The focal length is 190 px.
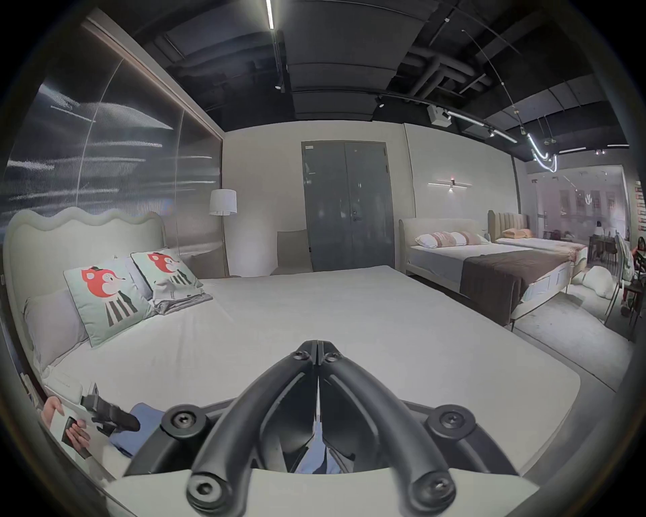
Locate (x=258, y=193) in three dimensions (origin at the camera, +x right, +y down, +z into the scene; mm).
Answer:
(-1022, -1061, 2825)

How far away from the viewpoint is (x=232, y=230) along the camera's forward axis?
286.7 centimetres

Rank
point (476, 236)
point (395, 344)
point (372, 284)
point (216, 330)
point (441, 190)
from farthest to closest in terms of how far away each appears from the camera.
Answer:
point (441, 190), point (476, 236), point (372, 284), point (216, 330), point (395, 344)

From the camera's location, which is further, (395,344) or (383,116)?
(383,116)

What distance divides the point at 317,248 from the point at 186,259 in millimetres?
1895

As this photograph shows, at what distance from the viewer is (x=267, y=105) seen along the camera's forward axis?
259.1 cm

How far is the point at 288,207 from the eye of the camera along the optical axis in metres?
2.893

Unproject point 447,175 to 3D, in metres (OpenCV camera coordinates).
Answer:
(2.380, -1.600, 2.930)

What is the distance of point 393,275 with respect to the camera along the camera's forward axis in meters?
1.200

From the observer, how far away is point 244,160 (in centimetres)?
273.2

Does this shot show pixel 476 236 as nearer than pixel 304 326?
No

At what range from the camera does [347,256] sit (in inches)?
121.02

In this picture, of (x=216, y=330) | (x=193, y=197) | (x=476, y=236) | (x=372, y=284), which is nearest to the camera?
(x=216, y=330)

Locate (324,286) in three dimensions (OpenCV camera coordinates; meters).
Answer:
(0.006, 0.156, 1.083)

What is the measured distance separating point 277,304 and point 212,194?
195.2 cm

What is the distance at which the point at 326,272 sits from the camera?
1417mm

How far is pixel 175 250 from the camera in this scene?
1616 millimetres

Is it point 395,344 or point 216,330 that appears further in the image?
point 216,330

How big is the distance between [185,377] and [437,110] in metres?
4.698

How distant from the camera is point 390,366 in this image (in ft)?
1.287

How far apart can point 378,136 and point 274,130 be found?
1.785 metres

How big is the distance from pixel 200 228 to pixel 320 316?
2242 millimetres

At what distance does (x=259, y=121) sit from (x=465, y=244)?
3984mm
